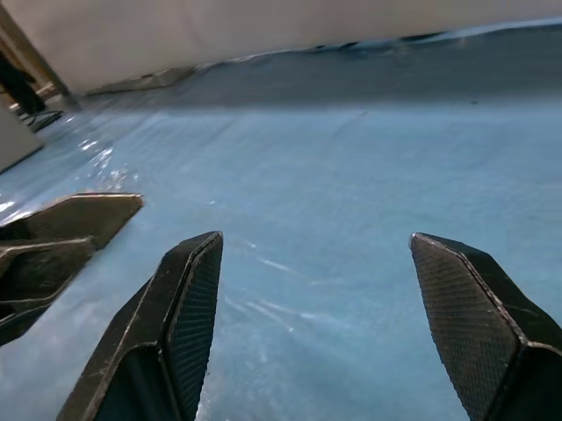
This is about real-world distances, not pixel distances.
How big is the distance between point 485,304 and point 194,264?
61 millimetres

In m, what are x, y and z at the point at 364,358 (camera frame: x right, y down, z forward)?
(0.046, 0.076, 0.178)

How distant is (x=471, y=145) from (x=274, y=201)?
0.566 feet

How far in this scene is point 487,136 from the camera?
0.284 meters

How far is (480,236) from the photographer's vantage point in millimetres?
212

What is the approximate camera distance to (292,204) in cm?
30.2

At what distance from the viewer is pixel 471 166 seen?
10.36 inches

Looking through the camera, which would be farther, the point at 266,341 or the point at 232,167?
the point at 232,167

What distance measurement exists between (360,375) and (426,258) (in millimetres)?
102

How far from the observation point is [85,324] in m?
0.265

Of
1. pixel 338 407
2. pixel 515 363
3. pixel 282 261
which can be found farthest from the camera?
pixel 282 261

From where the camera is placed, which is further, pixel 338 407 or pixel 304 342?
pixel 304 342

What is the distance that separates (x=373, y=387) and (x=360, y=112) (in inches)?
11.93

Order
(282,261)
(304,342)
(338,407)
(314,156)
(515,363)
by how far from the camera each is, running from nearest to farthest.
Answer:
1. (515,363)
2. (338,407)
3. (304,342)
4. (282,261)
5. (314,156)

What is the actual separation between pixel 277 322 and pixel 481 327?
157 millimetres

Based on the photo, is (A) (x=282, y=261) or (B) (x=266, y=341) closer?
(B) (x=266, y=341)

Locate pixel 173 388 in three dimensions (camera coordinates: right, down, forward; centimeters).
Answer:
(-1.9, 3.3, 6.4)

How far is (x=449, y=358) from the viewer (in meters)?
0.081

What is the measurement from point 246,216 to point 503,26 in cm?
39.9

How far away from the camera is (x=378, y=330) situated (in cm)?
18.7

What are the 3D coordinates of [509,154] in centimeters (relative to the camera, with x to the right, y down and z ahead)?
(17.7, -4.3, 25.9)

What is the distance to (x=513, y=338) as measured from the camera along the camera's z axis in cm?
6.0

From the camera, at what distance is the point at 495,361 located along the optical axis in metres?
0.064
